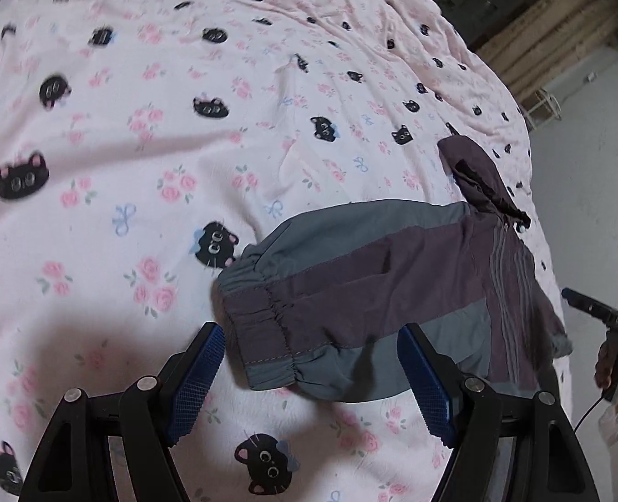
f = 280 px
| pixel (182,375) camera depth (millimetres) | 74 |
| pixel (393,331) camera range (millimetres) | 148 |
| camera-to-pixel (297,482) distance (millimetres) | 102 |
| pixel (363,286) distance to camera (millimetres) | 155 |
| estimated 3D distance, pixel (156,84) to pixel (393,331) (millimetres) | 247 |
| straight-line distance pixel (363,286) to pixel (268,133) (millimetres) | 137 |
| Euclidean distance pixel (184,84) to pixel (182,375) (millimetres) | 219 |
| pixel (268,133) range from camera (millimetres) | 203 |
